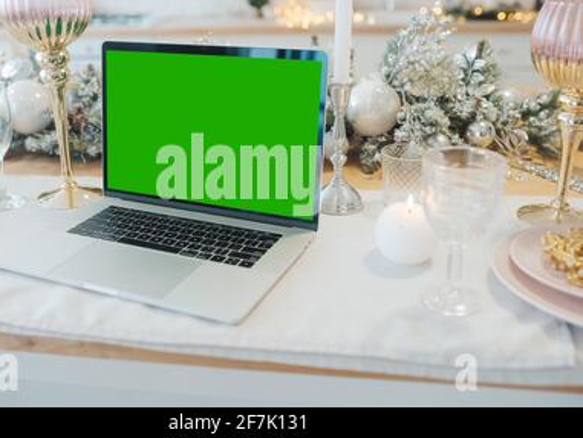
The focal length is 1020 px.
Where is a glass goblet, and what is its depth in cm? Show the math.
Location: (459, 215)
Edge pixels: (449, 314), (467, 147)
Size in the image = √((467 − 449)² + (314 − 147)²) = 168 px
True size ≈ 17.5 cm
Depth = focal length × true size / size in the image = 1020 × 17.5 / 168 = 106.2 cm
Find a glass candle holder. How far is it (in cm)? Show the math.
Location: (401, 172)
Edge pixels: (400, 201), (404, 143)
Size in the image = √((404 − 400)² + (201 − 143)²) = 58 px
True size ≈ 7.4 cm
Depth = focal length × true size / size in the image = 1020 × 7.4 / 58 = 130.1 cm
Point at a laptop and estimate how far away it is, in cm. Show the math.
Location: (195, 179)
Edge pixels: (97, 290), (308, 51)
Size in the image = √((308 − 97)² + (290 − 51)²) = 319 px
True size ≈ 39.1 cm
Depth = focal length × true size / size in the image = 1020 × 39.1 / 319 = 125.0 cm
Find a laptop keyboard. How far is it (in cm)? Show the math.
Location: (179, 236)
Edge pixels: (69, 230), (268, 248)
Size in the image = √((268 − 69)² + (248 − 230)²) = 200 px
True size ≈ 24.2 cm
Depth = focal length × true size / size in the image = 1020 × 24.2 / 200 = 123.4 cm
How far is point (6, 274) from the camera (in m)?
1.18
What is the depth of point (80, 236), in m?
1.25
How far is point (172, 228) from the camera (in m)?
1.25
